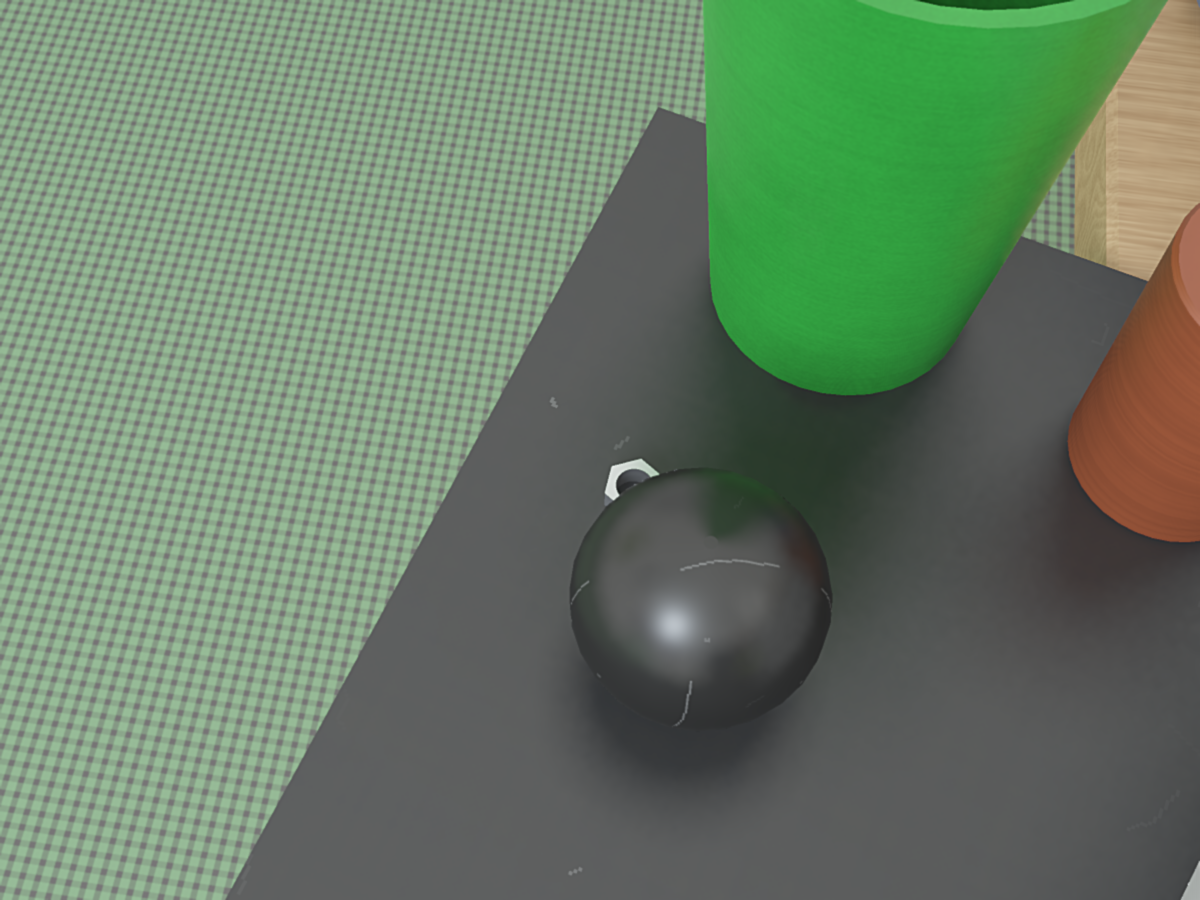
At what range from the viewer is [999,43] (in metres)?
0.208

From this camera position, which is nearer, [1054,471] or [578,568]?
[578,568]

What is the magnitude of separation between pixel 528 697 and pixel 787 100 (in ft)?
0.362

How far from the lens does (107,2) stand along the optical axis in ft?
3.774

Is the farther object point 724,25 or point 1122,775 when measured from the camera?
point 1122,775

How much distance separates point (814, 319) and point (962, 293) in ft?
0.084

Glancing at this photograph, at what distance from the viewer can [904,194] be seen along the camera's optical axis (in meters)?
0.242

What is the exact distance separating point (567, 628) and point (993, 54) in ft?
0.409

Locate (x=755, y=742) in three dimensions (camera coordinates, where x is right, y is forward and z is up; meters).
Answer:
(0.026, 0.275, -0.050)

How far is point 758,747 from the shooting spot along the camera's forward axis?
0.900 feet

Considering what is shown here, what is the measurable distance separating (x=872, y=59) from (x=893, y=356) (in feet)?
0.288

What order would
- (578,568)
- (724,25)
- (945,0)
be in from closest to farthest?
(724,25) < (578,568) < (945,0)

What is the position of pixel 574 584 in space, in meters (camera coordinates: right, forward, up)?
(-0.004, 0.259, -0.022)

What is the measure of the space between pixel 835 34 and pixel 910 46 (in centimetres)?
1.0

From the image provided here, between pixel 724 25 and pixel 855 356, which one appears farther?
pixel 855 356

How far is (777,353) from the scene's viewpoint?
0.301m

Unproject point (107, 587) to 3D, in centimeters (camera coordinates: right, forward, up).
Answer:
(-28.6, 93.8, -8.0)

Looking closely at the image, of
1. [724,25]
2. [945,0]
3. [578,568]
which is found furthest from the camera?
[945,0]

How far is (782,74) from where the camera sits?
0.752ft

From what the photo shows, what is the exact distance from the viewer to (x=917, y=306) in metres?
0.276

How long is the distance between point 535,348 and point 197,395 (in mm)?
728

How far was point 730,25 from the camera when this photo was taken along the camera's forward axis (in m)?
0.234

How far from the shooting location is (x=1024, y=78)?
0.216 metres
